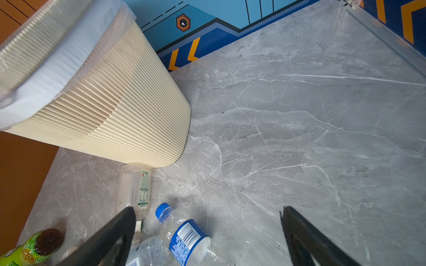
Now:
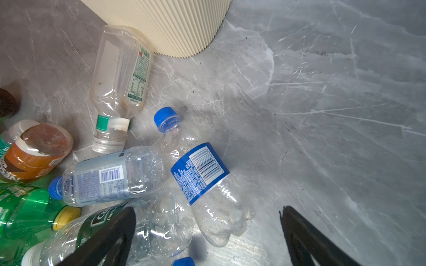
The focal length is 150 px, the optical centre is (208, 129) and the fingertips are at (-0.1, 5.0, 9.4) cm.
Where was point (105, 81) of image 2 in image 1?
[123, 200]
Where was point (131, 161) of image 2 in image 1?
[143, 251]
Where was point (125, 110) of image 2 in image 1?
[137, 214]
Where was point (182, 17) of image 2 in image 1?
[163, 145]
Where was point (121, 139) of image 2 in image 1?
[137, 238]
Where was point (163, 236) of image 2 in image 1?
out of view
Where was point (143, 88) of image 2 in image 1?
[147, 195]
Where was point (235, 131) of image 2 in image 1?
[210, 203]
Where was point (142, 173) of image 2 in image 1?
[151, 258]
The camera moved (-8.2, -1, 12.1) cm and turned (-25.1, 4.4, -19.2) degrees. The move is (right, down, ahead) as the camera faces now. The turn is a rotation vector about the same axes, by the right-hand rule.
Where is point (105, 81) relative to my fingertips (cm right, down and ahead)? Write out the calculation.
Same point in image 1: (123, 200)
Lens distortion: small, but non-square pixels can throw off triangulation
Depth ~ 19.7 cm
Right of the camera ~ -13.5 cm
Down from the camera ~ -5.9 cm
From the fingertips = (right, down, depth) - fingertips = (-13.5, -5.9, 19.7) - (-0.1, 5.0, 9.4) = (-13.4, -10.9, 10.3) cm
Would the fingertips close on that exact spot? no
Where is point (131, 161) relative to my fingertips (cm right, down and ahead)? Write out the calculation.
Same point in image 1: (143, 251)
Lens distortion: small, but non-square pixels can throw off triangulation
Depth ~ 17.4 cm
Right of the camera ~ -8.9 cm
Down from the camera ~ 3.5 cm
From the fingertips = (right, down, depth) - fingertips = (-8.9, 3.5, 17.4) - (-0.1, 5.0, 9.4) = (-8.8, -1.5, 8.0) cm
Would the fingertips close on that exact spot? no
